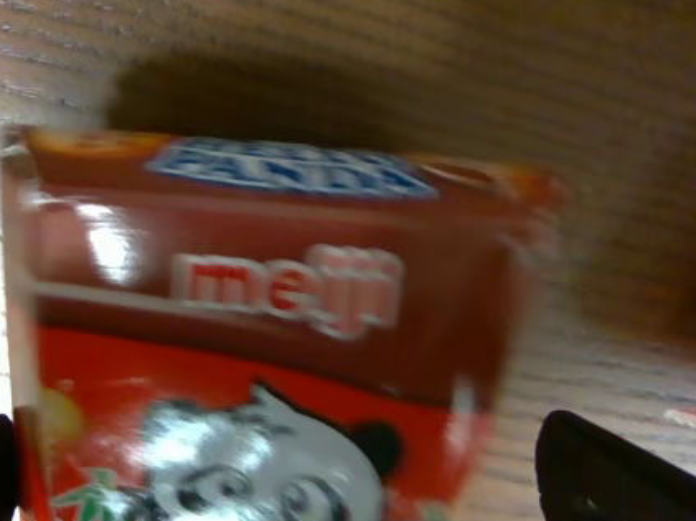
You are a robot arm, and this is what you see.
| fingertip line-up move for the Hello Panda box seen at (266, 287) | Left 0.000 meters, then up 0.042 meters |
